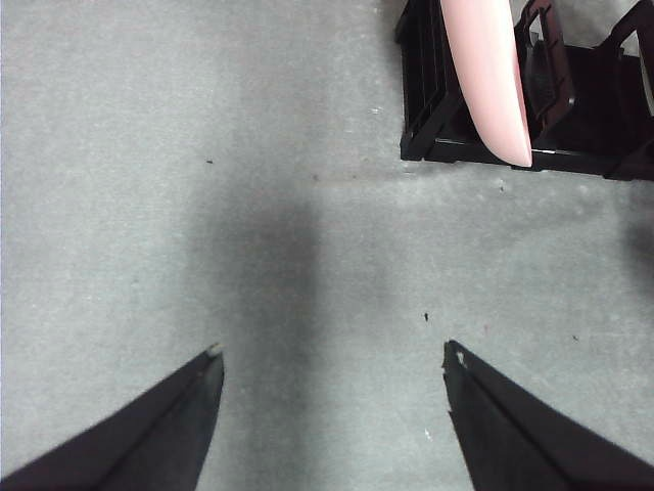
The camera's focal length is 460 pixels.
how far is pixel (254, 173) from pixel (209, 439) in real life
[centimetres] 23.0cm
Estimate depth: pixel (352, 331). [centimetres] 30.1cm
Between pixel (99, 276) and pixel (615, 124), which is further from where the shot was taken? pixel (615, 124)
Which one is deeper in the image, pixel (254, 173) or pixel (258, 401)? pixel (254, 173)
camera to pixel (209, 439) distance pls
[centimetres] 11.3cm
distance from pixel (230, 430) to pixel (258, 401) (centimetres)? 2.2cm
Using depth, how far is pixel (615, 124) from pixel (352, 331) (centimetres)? 27.3cm
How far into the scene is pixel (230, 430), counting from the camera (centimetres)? 27.0cm
